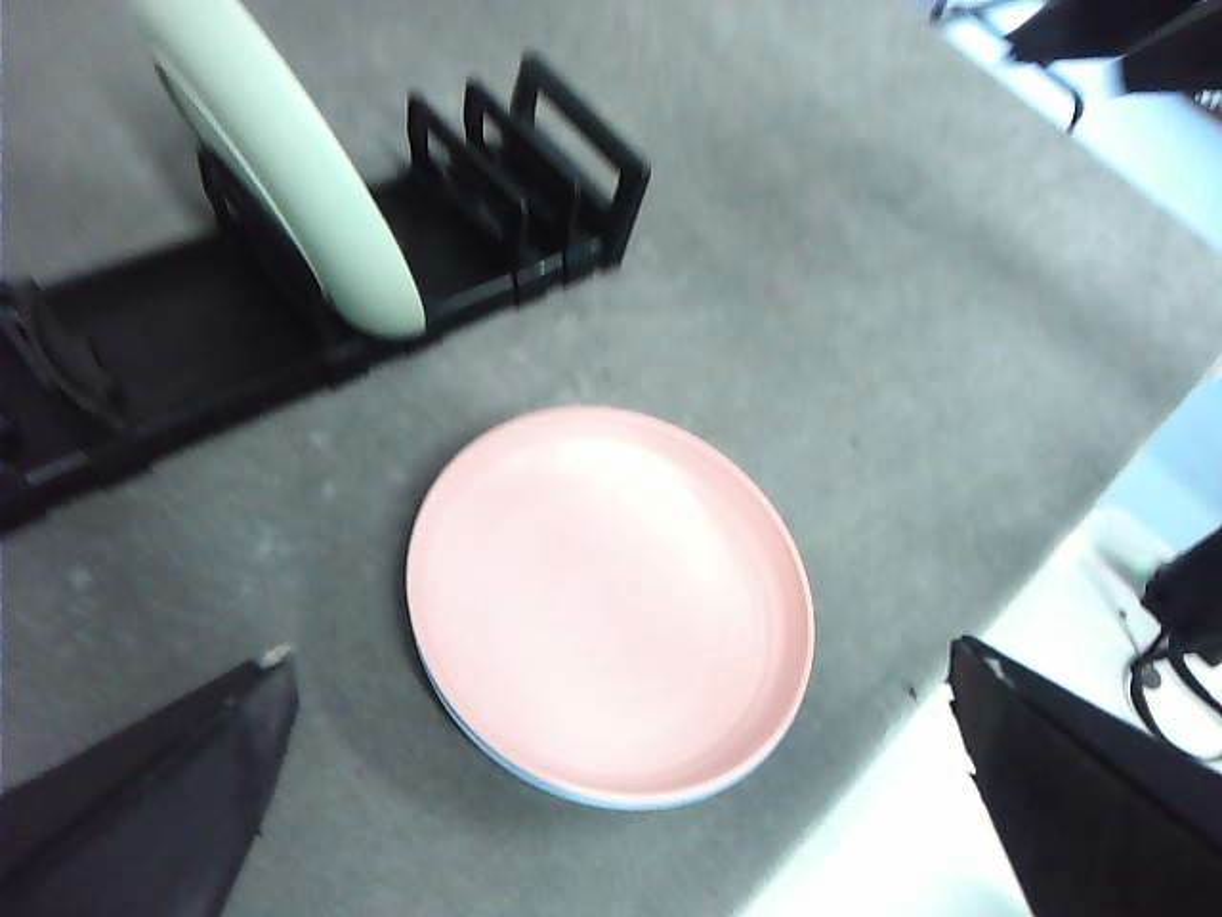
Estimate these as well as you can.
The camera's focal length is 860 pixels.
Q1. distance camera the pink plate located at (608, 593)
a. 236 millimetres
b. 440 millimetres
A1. b. 440 millimetres

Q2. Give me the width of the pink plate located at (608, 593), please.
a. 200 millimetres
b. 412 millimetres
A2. a. 200 millimetres

